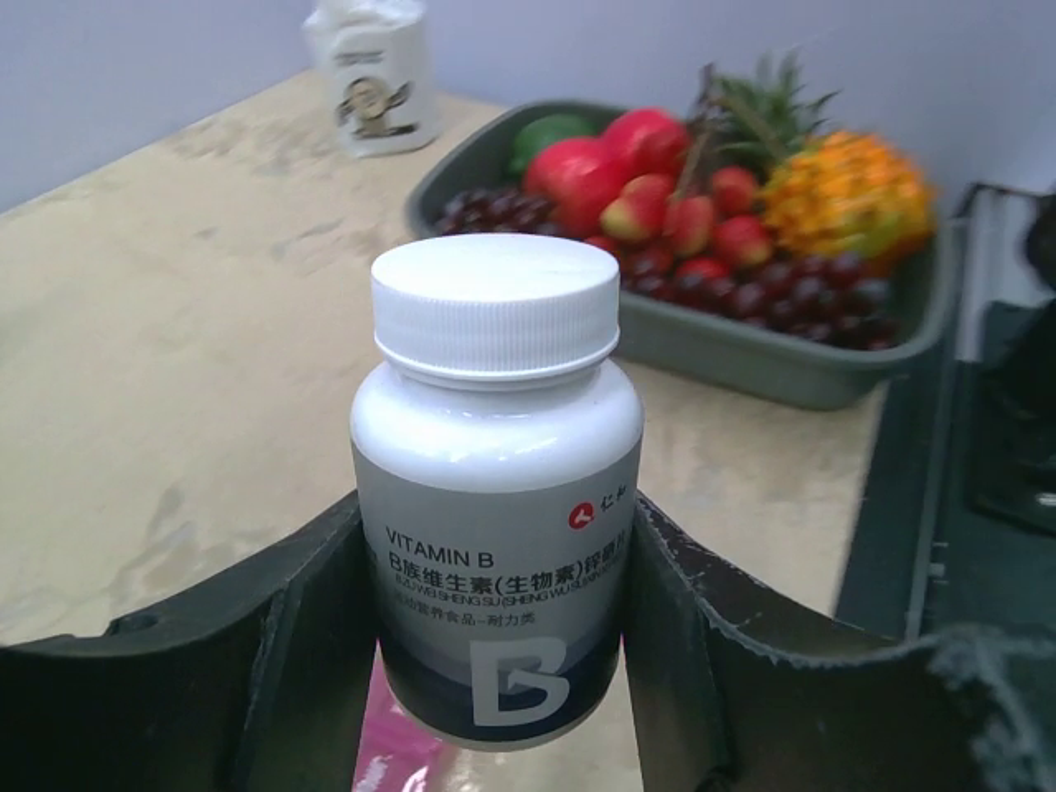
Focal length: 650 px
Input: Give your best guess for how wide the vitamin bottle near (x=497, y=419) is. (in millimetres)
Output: 44
